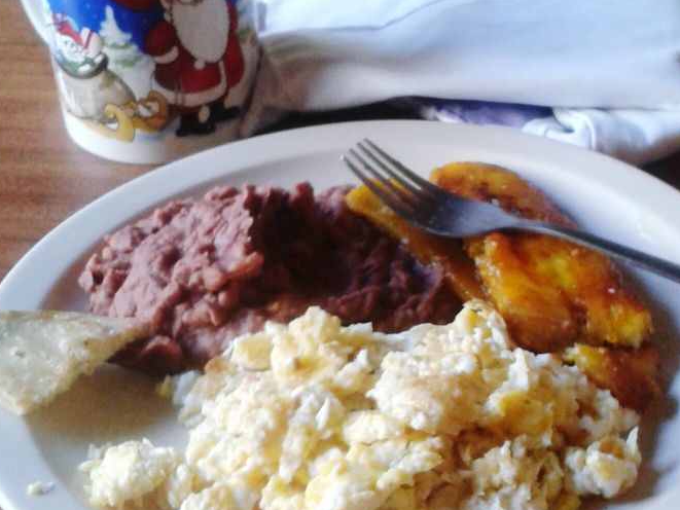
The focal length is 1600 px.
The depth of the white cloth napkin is 23.4 in.
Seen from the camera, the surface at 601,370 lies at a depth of 18.6 in.
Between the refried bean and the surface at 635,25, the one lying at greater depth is the surface at 635,25.
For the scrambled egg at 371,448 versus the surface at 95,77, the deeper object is the surface at 95,77.
